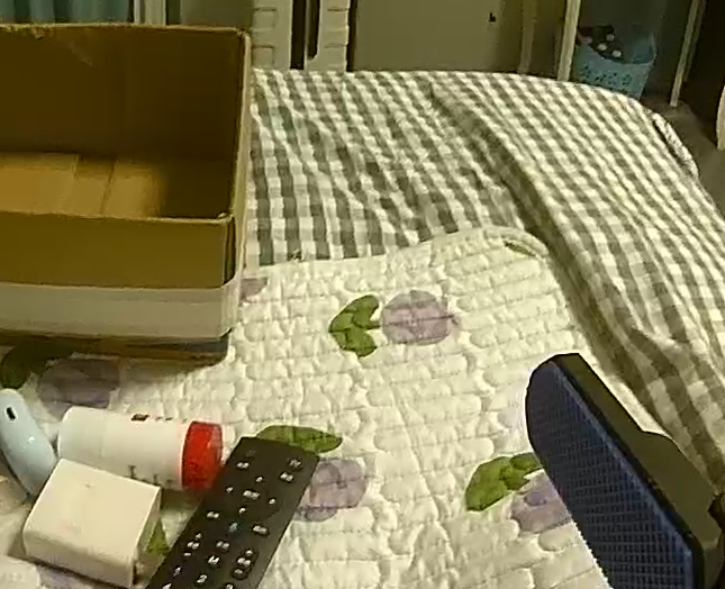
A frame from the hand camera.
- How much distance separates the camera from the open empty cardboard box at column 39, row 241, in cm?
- about 29.7 centimeters
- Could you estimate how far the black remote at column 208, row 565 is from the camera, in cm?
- about 27.6 centimeters
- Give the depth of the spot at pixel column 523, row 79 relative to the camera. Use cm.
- about 65.4 centimeters
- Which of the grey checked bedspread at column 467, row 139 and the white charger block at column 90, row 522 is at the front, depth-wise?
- the white charger block
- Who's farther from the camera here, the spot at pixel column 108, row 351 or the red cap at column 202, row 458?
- the spot at pixel column 108, row 351
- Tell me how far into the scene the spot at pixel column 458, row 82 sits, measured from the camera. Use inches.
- about 25.2 inches
